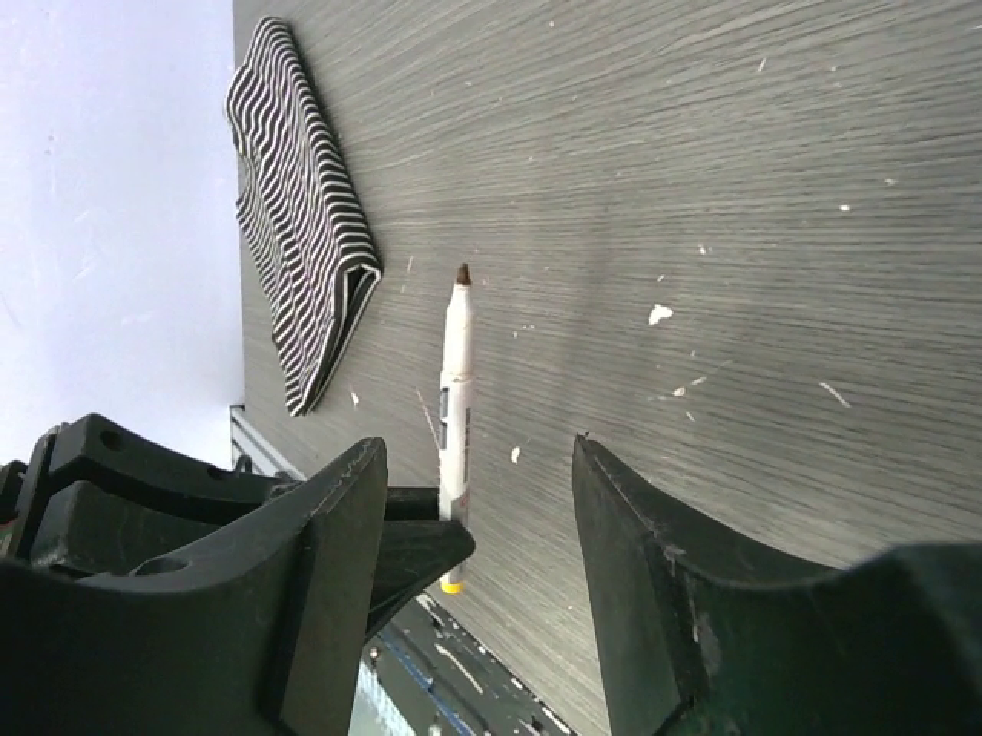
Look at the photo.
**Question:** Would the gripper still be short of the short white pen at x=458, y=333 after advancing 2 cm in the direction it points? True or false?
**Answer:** true

